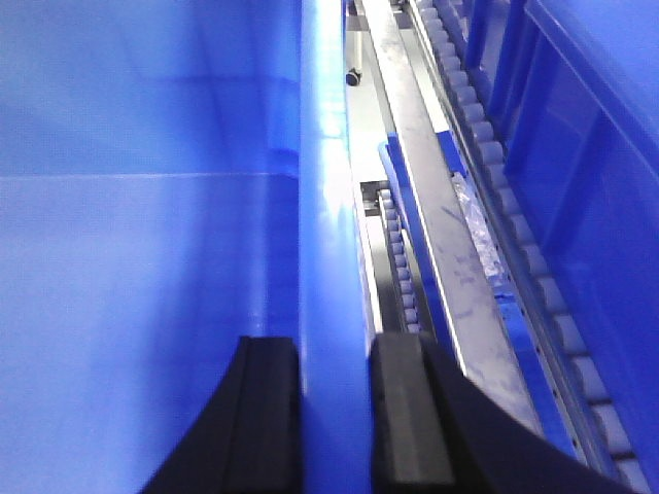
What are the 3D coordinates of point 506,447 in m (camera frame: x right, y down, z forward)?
(0.025, 0.031, 0.073)

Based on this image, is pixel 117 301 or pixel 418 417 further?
pixel 117 301

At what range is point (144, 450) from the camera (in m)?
0.26

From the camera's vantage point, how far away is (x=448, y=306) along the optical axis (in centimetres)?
36.5

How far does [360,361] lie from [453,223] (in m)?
0.33

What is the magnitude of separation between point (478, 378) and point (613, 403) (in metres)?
0.10

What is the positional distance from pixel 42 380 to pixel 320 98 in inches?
8.65

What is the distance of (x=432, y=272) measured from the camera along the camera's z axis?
390 mm

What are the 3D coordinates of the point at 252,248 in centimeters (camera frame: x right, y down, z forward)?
(-4.7, 1.0, 31.8)

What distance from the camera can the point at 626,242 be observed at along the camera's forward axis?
11.75 inches

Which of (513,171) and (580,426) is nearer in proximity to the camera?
(580,426)

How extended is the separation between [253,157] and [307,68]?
5.71 inches

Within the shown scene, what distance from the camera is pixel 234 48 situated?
269mm

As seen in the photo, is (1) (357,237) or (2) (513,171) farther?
(2) (513,171)

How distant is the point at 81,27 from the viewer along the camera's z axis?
0.26 meters

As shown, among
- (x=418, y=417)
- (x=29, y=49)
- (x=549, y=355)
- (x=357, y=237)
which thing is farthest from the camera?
(x=549, y=355)

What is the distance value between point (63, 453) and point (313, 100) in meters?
0.21

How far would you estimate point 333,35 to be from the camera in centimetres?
20.8

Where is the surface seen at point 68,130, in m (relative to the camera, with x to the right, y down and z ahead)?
(-0.161, -0.064, 0.317)

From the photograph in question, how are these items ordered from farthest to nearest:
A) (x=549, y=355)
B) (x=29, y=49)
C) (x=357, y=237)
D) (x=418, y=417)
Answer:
(x=549, y=355) → (x=29, y=49) → (x=357, y=237) → (x=418, y=417)

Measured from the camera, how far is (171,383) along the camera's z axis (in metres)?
0.26

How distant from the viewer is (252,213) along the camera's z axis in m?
0.33

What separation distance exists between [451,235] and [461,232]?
11 millimetres
